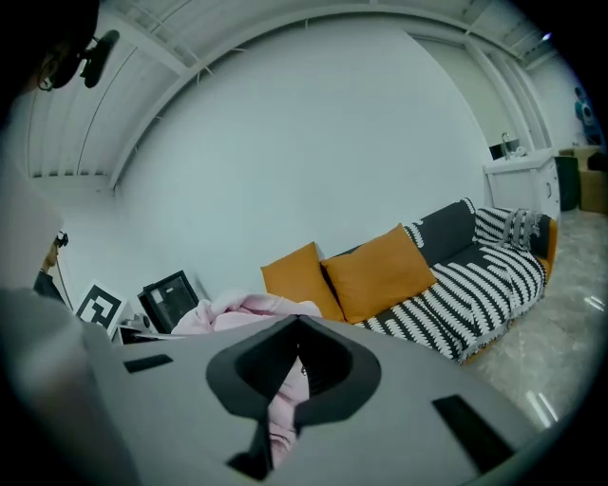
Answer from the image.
Query: Please tell me the depth of the point at (367, 223) as seen from the camera. Answer in cm.
Result: I'd say 84.2 centimetres.
Query: Estimate how far the point at (403, 249) lies from the point at (430, 199) in the physical scene. Answer in cm.
Result: About 46.5 centimetres.
Query: Give me the direct distance from the point at (367, 223) to the point at (366, 314). Answer in cm.
Result: Straight line: 52.7 centimetres.
Query: Of the point at (403, 249) and the point at (205, 257), which sits deeper in the scene?
Result: The point at (205, 257) lies farther out.
Query: From the camera, how far is the point at (366, 314), in cm?
Result: Around 60.8 centimetres.
Query: Please report the distance between the lens and the point at (430, 199). Answer in cm.
Result: It's about 74.4 centimetres away.
Query: Which is closer to the camera if you compare the point at (187, 256) and the point at (423, 158)?
Result: I'd say the point at (423, 158).
